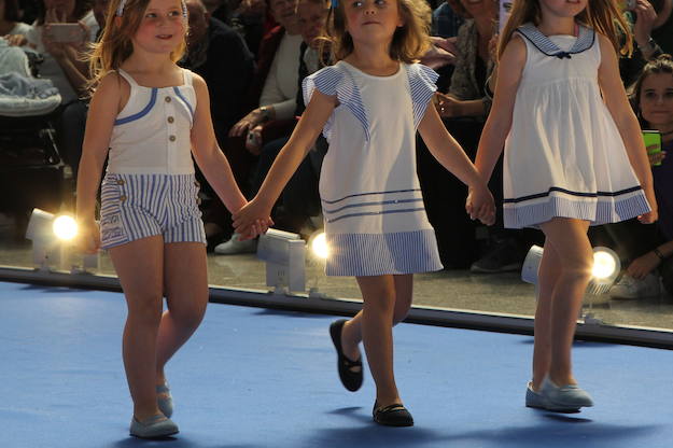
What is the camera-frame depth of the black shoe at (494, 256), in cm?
1360.2
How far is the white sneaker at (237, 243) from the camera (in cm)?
1497.7
